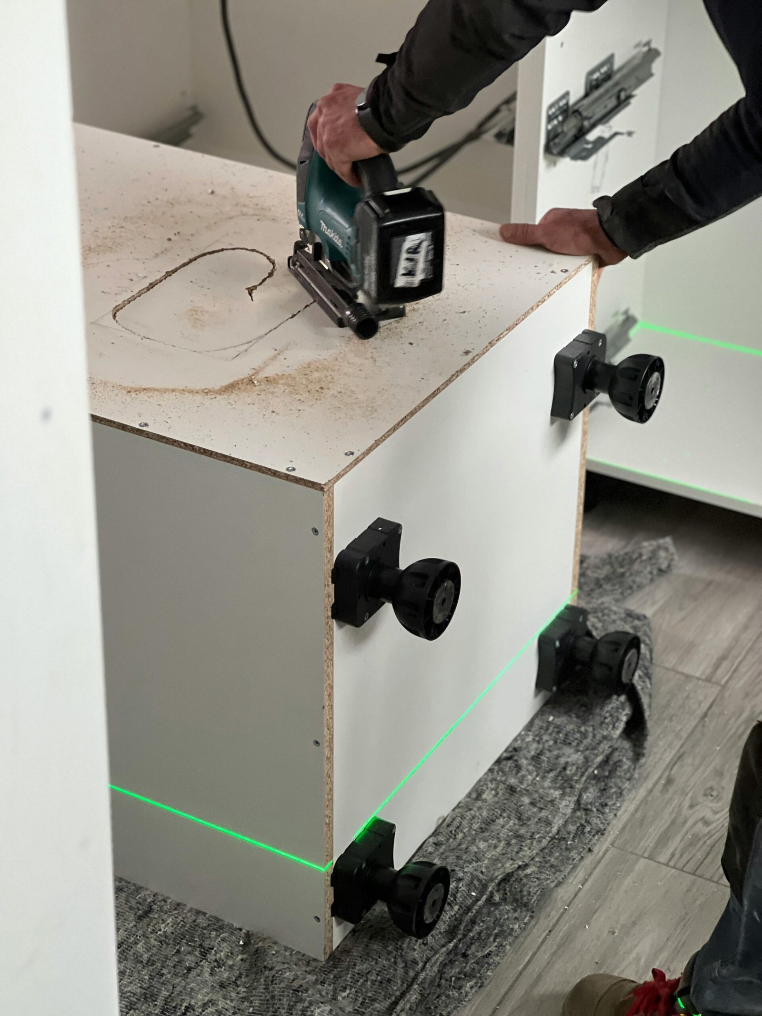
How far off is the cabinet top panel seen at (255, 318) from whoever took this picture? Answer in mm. 2313 mm.
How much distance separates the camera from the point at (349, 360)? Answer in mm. 2237 mm.
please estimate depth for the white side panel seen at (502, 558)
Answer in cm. 246.2 cm.
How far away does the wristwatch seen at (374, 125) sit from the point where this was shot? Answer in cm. 219.5 cm.
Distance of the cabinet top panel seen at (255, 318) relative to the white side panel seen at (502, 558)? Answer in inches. 16.9 in.
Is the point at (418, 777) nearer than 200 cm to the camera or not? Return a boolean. False
